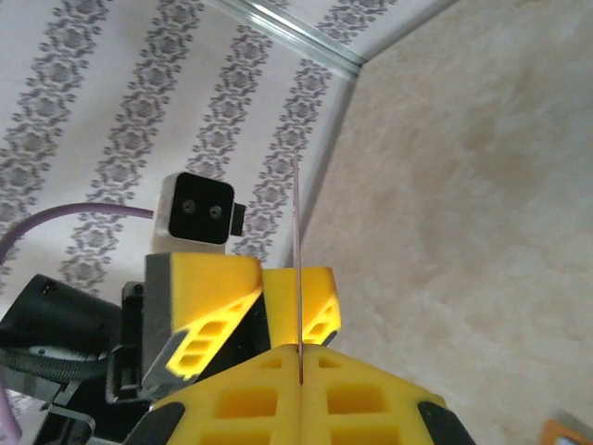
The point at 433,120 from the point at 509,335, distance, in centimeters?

26.1 centimeters

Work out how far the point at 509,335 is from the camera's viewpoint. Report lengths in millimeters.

257 millimeters

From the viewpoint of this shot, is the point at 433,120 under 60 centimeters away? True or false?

True

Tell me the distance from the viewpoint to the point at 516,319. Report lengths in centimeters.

25.6 centimeters

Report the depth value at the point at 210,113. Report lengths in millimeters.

663 millimeters

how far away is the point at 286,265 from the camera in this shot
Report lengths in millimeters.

738 millimeters

